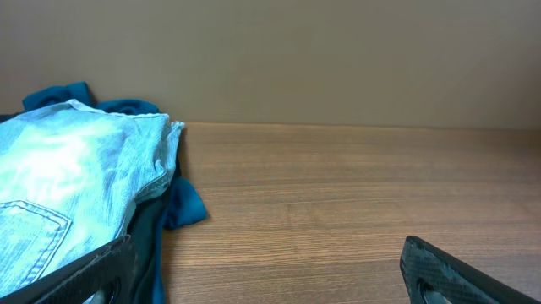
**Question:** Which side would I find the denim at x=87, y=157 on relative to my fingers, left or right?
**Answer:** Left.

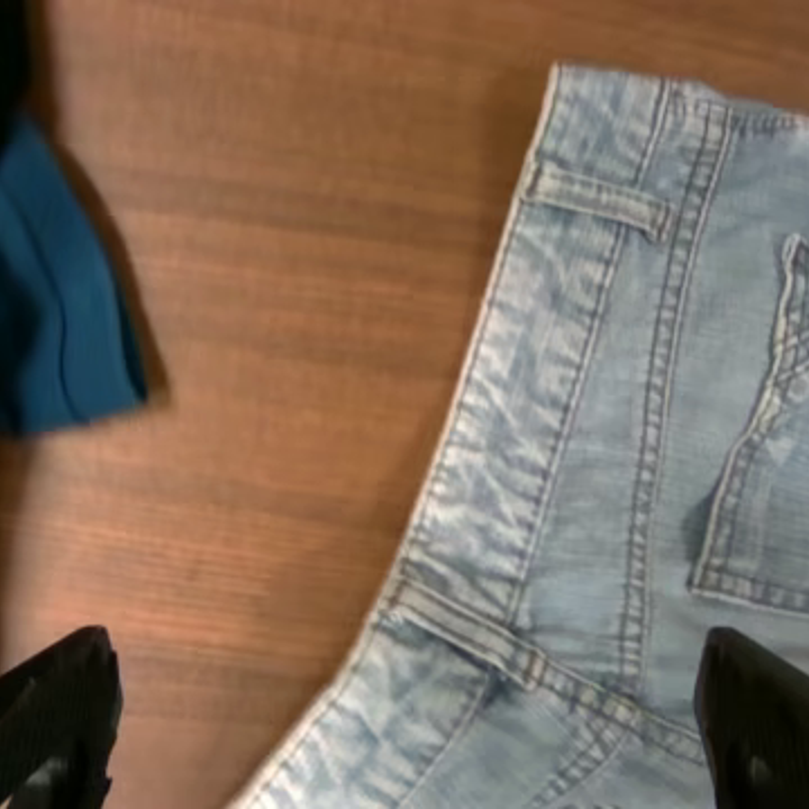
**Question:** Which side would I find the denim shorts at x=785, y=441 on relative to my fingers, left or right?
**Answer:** Right.

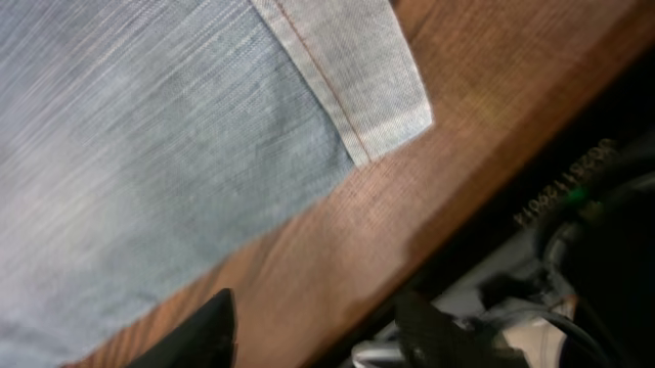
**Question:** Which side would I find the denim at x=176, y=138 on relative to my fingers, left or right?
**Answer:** Left.

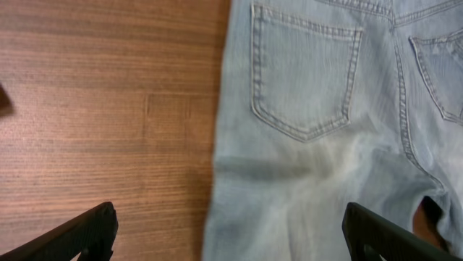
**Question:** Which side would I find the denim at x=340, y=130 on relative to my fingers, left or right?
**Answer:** Right.

